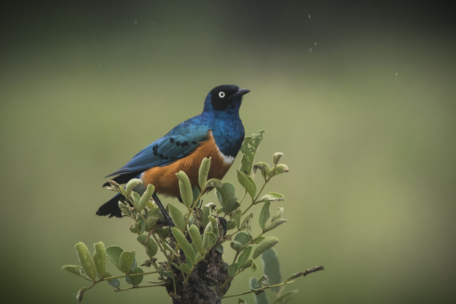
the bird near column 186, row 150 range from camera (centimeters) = 60.5
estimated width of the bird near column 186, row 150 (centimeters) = 5.5
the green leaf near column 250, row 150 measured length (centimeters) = 3.6
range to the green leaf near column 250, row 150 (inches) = 20.9
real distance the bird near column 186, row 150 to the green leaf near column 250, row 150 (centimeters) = 9.2
